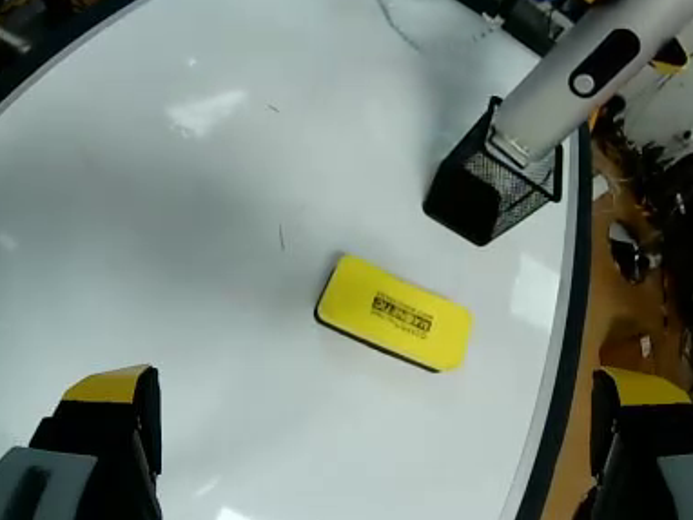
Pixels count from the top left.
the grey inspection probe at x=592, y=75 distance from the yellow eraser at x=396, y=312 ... 20.2 centimetres.
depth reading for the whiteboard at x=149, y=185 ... 26.4 centimetres.
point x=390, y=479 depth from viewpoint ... 24.0 centimetres.
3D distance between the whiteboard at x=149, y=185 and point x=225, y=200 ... 6.3 centimetres.
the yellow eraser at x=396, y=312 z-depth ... 26.1 centimetres.
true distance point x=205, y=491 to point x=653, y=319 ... 217.4 centimetres.
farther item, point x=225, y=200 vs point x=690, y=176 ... Point x=690, y=176.
